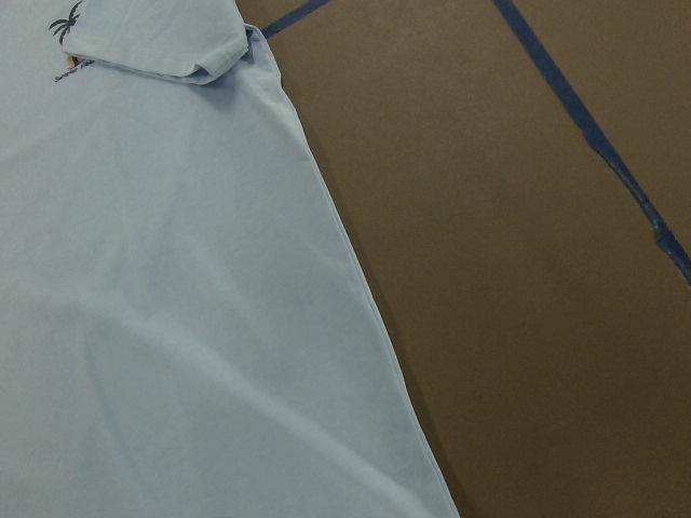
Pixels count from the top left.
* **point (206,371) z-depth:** 0.313 meters.
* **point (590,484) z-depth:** 0.245 meters.
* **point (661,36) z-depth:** 0.286 meters.
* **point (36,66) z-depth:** 0.428 meters.
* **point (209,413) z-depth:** 0.306 meters.
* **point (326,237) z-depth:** 0.314 meters.
